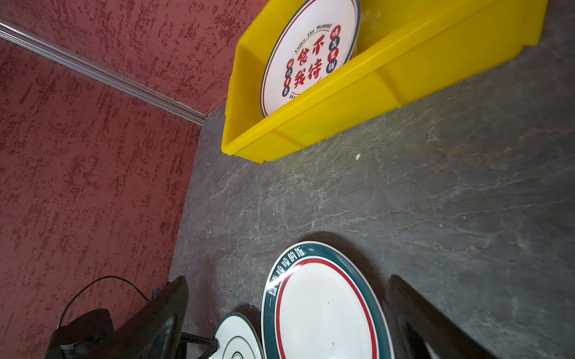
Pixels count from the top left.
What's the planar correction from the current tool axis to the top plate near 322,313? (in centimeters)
To line the gripper up with the top plate near 322,313 in its own frame, it should move 4.5 cm to the right and 15.7 cm down.
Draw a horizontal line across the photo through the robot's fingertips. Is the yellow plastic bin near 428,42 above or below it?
In the photo, the yellow plastic bin near 428,42 is above the robot's fingertips.
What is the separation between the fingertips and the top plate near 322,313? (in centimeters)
It measures 18.4 cm.
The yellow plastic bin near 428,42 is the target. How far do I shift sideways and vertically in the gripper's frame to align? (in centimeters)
Go 10.9 cm to the right and 10.4 cm up.
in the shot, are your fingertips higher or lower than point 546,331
The fingertips are higher in the shot.
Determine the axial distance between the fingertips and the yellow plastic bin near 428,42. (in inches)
About 4.6 in, forward only.
